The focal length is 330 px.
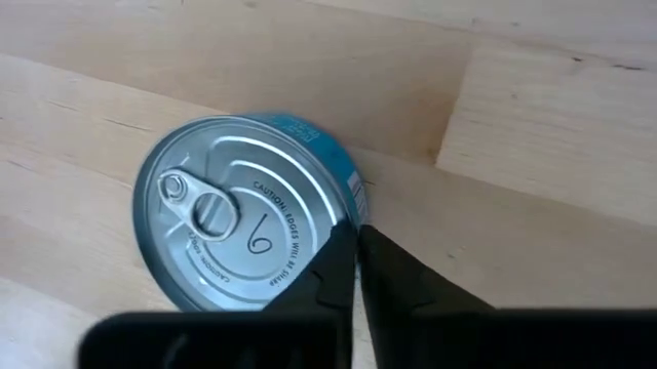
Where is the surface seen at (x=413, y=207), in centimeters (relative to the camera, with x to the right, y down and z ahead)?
(3.3, 1.0, 12.7)

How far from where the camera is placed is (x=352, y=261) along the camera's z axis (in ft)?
0.258

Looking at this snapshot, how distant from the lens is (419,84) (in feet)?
0.377

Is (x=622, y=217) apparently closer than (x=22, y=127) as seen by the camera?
Yes

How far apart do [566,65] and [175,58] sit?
0.141 meters

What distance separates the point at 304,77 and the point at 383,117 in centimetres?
3.3

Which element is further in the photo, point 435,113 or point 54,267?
point 54,267

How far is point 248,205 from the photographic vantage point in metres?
0.118

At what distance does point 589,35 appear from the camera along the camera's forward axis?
0.324ft

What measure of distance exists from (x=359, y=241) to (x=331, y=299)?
3.6cm

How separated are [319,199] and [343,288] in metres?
0.047

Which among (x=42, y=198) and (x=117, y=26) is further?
(x=42, y=198)

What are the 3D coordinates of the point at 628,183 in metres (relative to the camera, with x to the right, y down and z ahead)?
(0.097, 0.001, 0.107)

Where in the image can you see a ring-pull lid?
(237, 219)

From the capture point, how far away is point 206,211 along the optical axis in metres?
0.123

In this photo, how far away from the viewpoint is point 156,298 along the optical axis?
0.178m

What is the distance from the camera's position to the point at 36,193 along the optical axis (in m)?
0.180

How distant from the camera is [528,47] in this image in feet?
0.340
